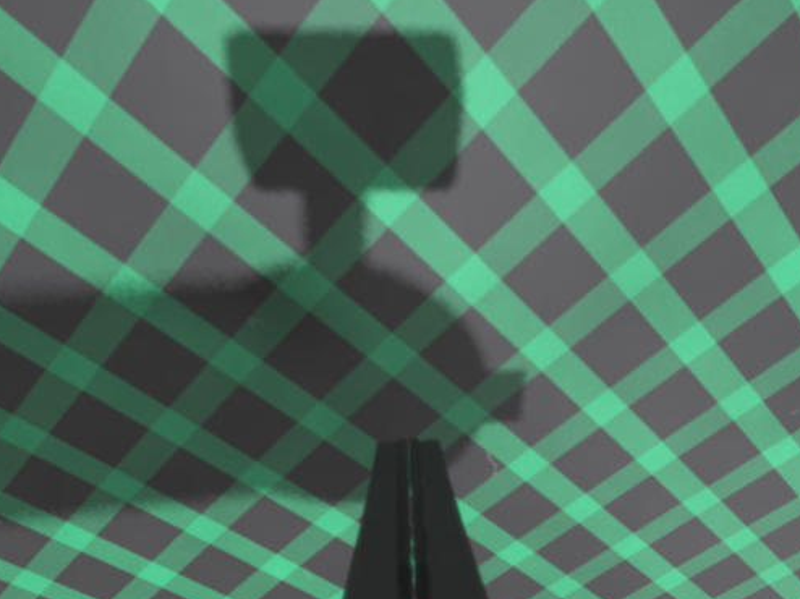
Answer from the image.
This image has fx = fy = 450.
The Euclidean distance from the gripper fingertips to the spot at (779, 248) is 11.1 centimetres.
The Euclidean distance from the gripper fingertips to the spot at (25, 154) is 11.0 centimetres.
